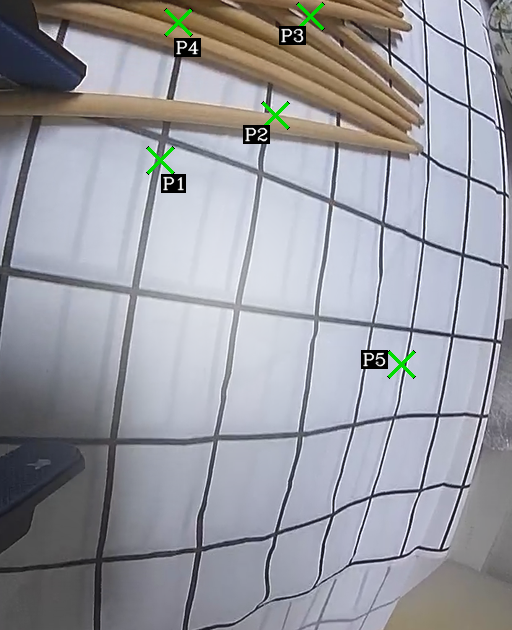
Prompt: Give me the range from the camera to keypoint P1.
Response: 0.128 m

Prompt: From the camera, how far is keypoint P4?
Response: 0.120 m

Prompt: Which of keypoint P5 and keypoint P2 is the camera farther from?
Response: Keypoint P5

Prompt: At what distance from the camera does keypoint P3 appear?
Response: 0.156 m

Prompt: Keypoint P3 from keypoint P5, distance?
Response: 0.174 m

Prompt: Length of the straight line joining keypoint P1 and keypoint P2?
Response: 0.050 m

